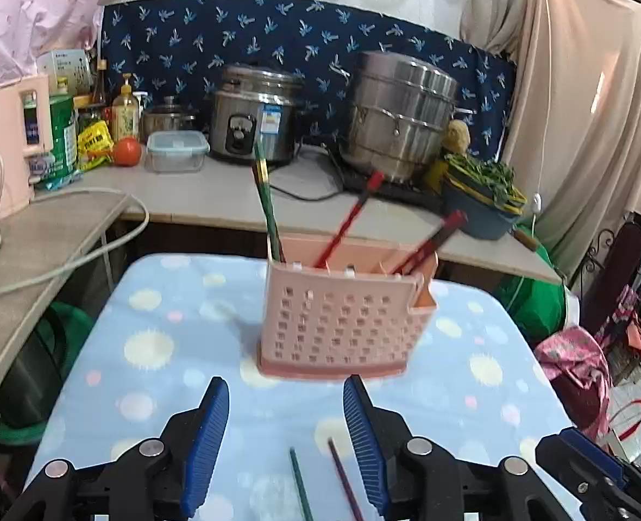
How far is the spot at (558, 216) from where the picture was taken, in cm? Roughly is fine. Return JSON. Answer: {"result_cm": 114}
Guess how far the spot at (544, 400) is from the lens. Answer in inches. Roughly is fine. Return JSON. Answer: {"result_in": 15}
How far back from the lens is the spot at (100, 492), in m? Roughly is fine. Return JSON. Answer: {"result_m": 0.05}
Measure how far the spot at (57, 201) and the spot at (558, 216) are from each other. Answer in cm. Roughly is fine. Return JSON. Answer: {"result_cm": 163}
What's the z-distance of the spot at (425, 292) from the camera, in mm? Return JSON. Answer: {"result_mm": 374}
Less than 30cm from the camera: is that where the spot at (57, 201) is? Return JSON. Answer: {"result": false}
